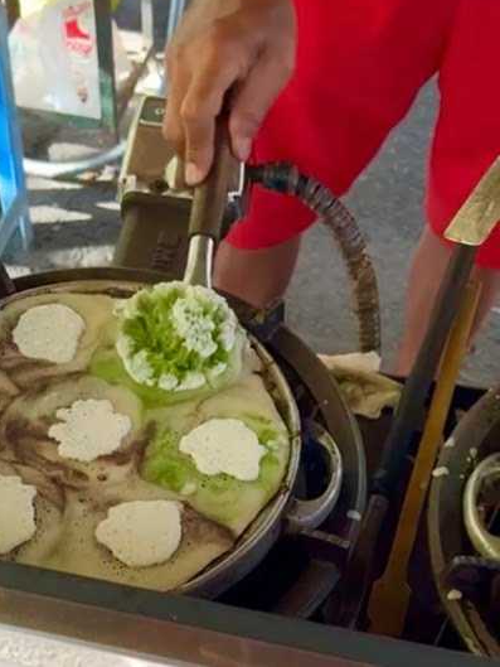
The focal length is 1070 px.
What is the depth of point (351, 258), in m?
0.994
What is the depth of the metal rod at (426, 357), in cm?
78.3
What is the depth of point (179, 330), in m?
0.797
